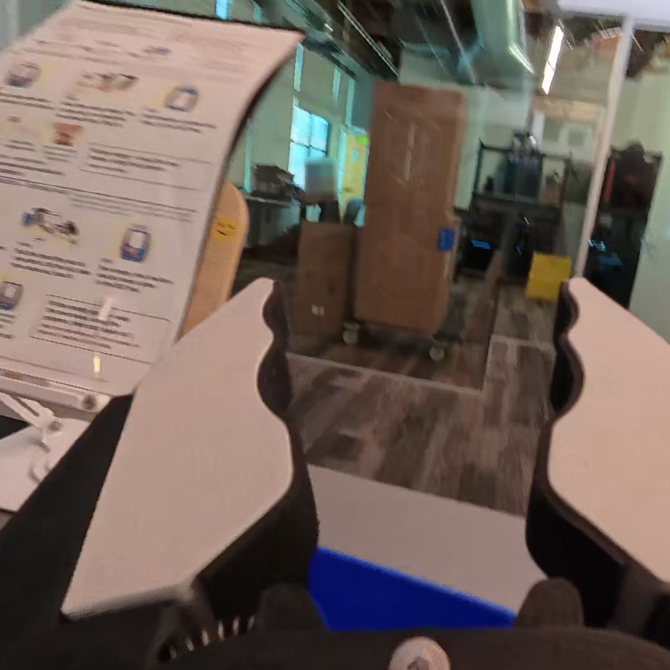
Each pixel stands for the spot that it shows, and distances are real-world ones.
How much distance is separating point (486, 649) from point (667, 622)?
0.023 metres

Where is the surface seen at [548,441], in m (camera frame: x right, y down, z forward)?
(0.033, 0.016, 0.076)

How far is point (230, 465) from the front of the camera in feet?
0.267

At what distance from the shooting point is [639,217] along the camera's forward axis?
408.6cm

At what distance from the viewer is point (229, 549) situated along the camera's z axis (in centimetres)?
7.0

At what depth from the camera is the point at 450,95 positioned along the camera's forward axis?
289.3 cm

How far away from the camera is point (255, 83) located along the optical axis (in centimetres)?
52.2

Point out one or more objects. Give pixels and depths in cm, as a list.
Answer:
- instruction sheet [73, 197]: 53.7 cm

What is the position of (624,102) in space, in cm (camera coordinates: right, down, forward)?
(232.7, -185.3, 370.8)

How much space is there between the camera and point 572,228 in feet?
13.887

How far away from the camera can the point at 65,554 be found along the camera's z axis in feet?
0.241

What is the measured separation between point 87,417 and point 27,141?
35.3cm

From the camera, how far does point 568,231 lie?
14.124 feet
